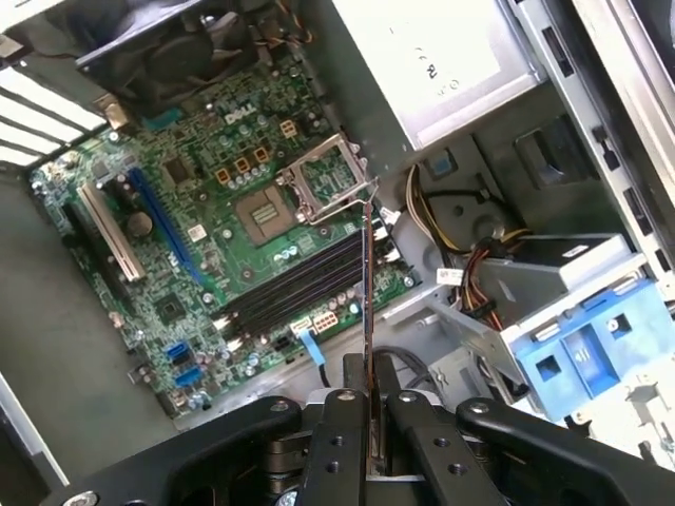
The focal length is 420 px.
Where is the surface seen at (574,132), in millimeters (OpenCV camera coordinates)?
(124, -66, 218)

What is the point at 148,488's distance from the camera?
7.7 cm

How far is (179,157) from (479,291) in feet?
0.900

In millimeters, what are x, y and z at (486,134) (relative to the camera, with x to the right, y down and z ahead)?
(123, -103, 346)

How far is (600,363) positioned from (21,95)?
376 mm

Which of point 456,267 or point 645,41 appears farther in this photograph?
point 456,267

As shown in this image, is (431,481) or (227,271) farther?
(227,271)

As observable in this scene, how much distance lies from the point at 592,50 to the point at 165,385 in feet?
1.246

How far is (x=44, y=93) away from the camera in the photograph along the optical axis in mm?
266

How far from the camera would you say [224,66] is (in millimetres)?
287

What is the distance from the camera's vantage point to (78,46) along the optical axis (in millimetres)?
210

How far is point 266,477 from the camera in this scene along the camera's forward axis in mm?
105

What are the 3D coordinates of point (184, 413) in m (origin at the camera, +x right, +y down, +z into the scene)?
(-0.133, 0.135, 0.358)

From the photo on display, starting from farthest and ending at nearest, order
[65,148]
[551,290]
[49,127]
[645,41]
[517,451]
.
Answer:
[65,148] → [49,127] → [551,290] → [645,41] → [517,451]

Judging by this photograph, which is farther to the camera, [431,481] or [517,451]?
[517,451]

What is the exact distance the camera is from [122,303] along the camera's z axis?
35.1 centimetres

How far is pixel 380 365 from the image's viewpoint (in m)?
0.157

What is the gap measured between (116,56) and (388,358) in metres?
0.205

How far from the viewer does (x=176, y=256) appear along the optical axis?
34.5 cm

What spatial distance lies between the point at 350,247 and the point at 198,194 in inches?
5.34

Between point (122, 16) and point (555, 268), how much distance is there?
0.263m

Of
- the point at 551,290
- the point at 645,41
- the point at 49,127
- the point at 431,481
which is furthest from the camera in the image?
the point at 49,127

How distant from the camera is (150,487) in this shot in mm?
77
